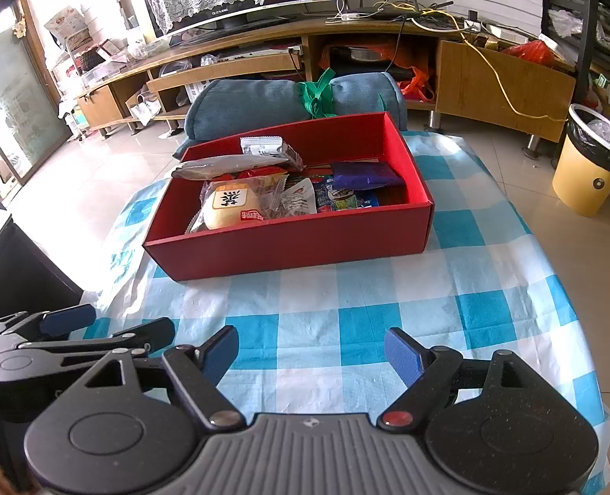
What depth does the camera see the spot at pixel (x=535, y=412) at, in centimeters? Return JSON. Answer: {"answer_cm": 4.5}
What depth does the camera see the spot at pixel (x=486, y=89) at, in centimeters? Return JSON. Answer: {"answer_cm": 62.9}
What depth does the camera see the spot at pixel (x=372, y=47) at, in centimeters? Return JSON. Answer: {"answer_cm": 74.4}
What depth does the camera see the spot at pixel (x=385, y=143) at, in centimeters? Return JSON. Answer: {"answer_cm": 36.5}
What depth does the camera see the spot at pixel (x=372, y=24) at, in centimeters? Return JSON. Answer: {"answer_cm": 65.0}
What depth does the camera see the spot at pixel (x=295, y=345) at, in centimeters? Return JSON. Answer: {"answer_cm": 25.1}
